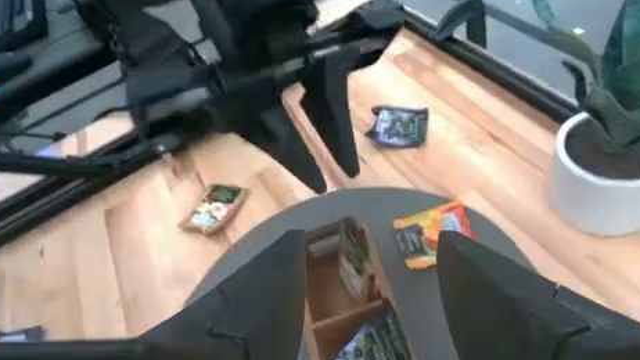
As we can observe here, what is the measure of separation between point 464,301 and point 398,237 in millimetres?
372

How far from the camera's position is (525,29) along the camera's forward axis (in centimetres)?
197.6

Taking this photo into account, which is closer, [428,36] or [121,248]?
[121,248]

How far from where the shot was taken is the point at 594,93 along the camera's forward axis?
31.1 centimetres

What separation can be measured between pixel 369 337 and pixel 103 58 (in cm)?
75.5

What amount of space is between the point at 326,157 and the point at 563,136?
274 millimetres

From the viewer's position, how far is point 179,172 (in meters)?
0.63

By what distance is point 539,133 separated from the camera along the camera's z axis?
501 millimetres

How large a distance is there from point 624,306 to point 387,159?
0.912 ft

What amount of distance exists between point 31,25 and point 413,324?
921mm

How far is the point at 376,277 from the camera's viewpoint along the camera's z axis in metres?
0.37

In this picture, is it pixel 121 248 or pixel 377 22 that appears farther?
pixel 121 248

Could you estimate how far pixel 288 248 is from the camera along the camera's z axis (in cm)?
9.1

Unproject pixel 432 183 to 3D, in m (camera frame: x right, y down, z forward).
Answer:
(0.126, 0.004, 0.498)

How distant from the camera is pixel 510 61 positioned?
1.86 m

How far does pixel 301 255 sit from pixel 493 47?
2103 mm

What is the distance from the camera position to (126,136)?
686 millimetres

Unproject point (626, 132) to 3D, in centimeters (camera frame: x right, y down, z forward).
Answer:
(24.1, -3.7, 34.1)

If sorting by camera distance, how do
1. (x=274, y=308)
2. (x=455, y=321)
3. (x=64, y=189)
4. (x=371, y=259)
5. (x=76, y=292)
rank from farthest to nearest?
(x=64, y=189)
(x=76, y=292)
(x=371, y=259)
(x=455, y=321)
(x=274, y=308)

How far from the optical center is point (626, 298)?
365mm

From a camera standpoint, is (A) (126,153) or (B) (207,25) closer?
(B) (207,25)

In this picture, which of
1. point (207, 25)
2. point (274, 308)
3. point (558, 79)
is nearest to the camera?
point (274, 308)

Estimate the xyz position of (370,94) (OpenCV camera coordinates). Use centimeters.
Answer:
(7.2, -12.0, 62.8)
